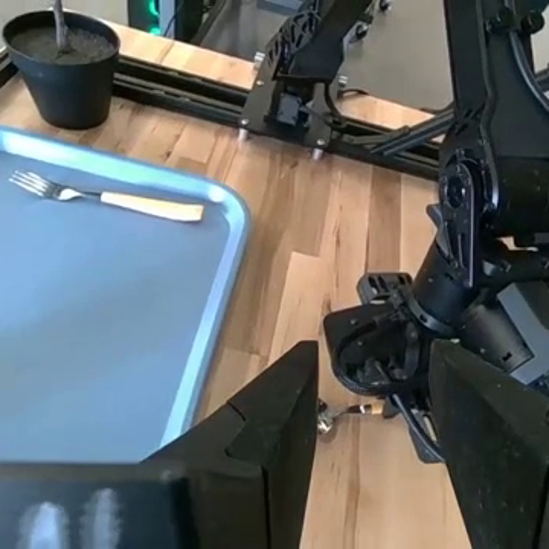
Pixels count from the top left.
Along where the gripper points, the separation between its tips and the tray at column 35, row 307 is 0.320 m.
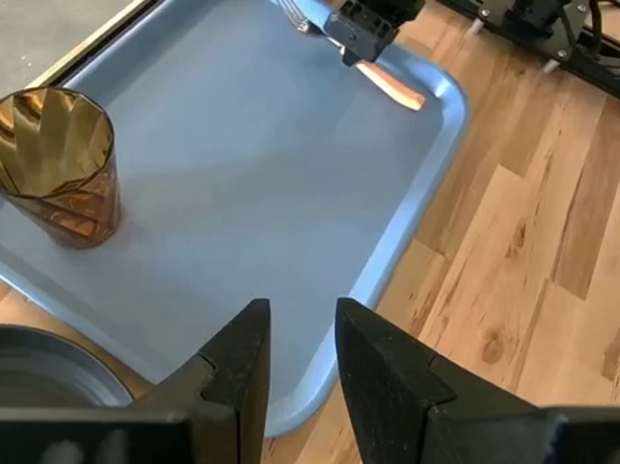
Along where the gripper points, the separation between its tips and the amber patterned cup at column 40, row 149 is 0.233 m.
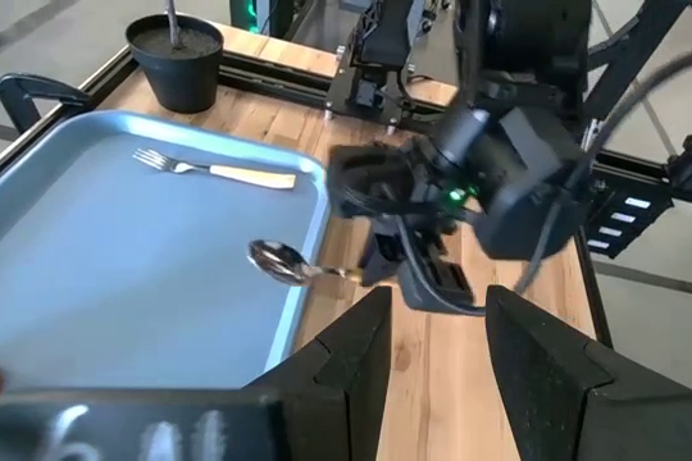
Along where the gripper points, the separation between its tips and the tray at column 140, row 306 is 0.273 m.
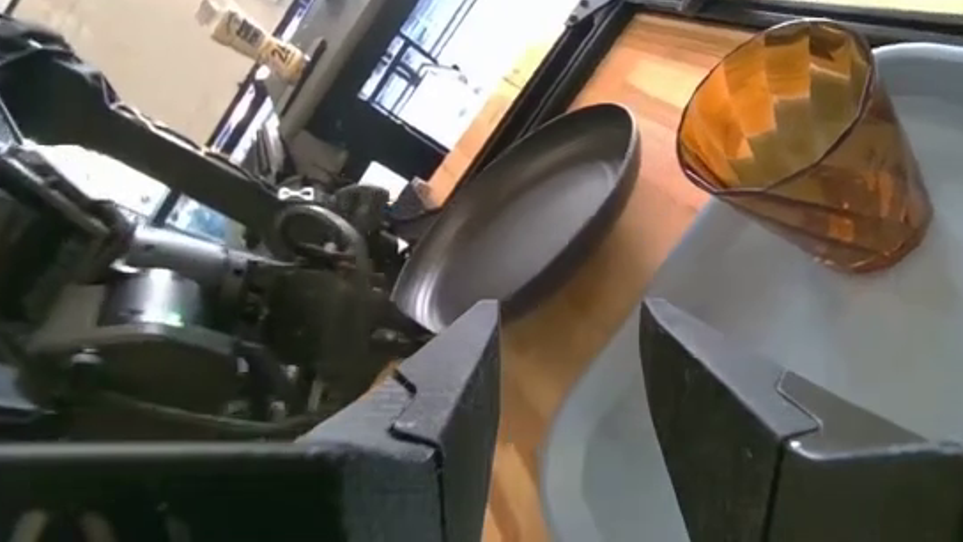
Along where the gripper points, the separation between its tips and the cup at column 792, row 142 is 0.202 m.
